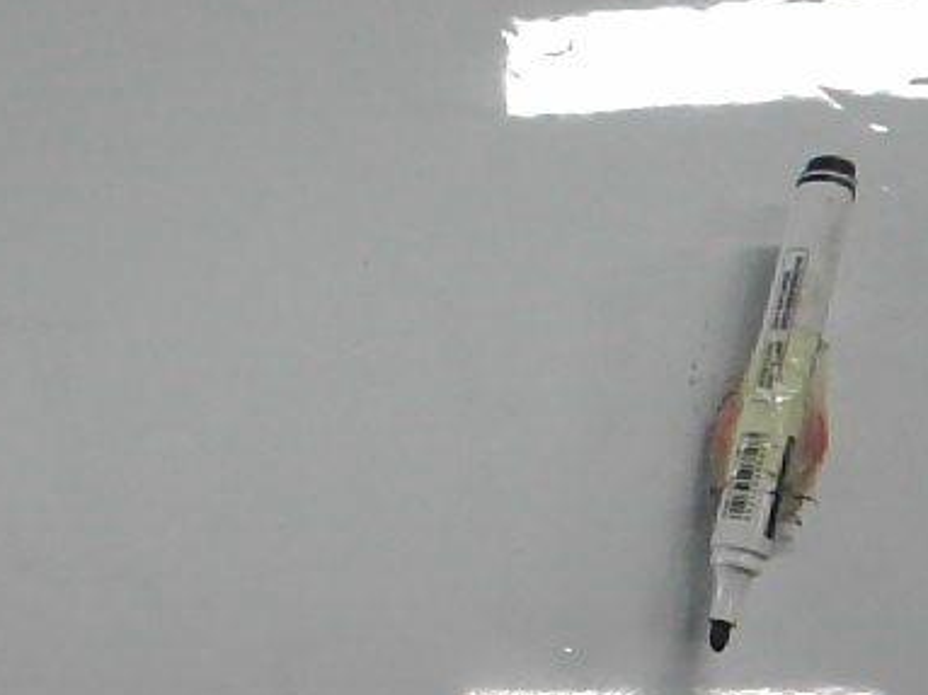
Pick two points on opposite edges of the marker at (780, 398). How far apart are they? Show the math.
Physical size ≈ 13.8 cm
Endpoints: (718, 650), (841, 157)
Size in pixels = √((841 − 718)² + (650 − 157)²) = 508 px
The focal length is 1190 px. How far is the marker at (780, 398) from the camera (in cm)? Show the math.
Distance from the camera = focal length × physical size / size in pixels = 1190 × 13.8 / 508 = 32.3 cm
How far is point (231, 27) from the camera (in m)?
0.377
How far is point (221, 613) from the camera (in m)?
0.329
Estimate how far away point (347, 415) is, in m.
0.342
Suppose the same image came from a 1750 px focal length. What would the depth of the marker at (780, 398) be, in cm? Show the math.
Distance from the camera = focal length × physical size / size in pixels = 1750 × 13.8 / 508 = 47.5 cm
